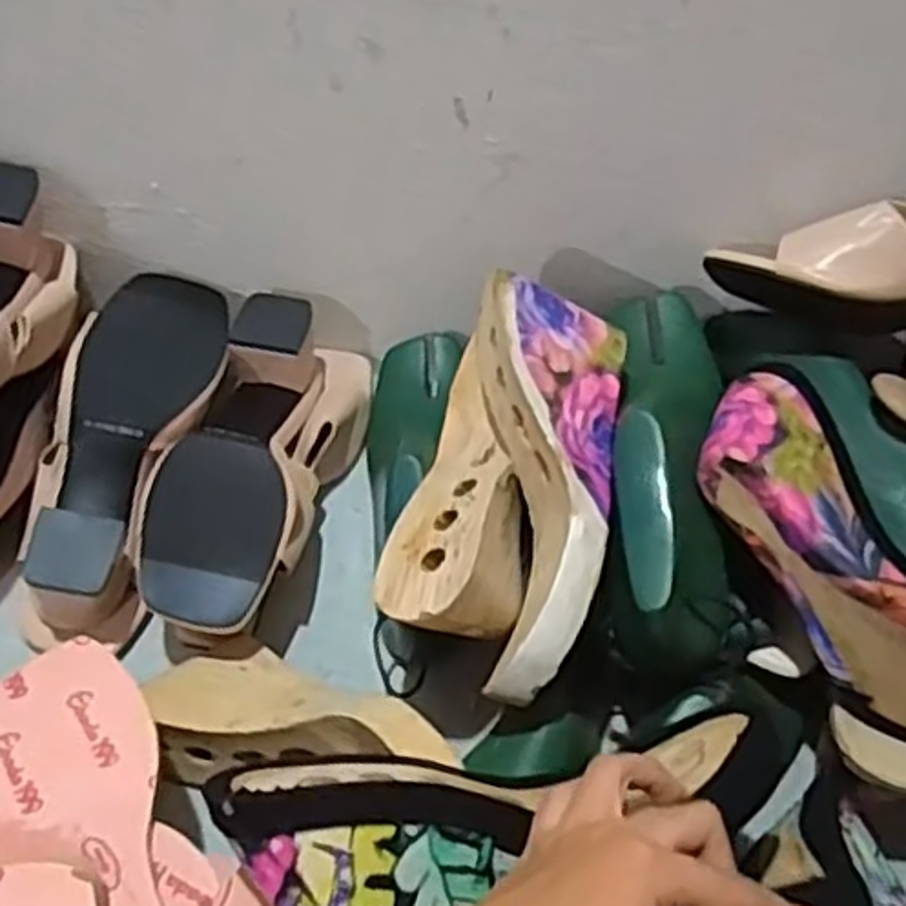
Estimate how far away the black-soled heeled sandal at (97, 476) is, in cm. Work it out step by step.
Edges: (173, 274), (55, 644)
Actual size ≈ 24.6 cm
Apparent size = √((173 − 55)² + (644 − 274)²) = 388 px
Focal length ≈ 1030 px
Distance from the camera = focal length × actual size / apparent size = 1030 × 24.6 / 388 = 65.3 cm
